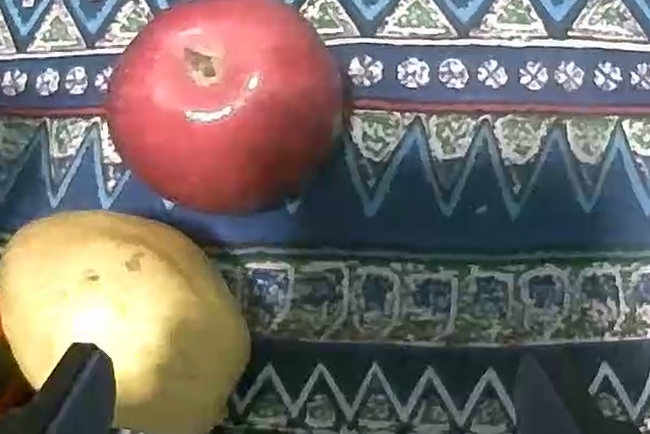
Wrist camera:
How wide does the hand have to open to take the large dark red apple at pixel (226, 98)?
2.5 in.
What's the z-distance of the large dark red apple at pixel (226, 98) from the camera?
6.6 in.
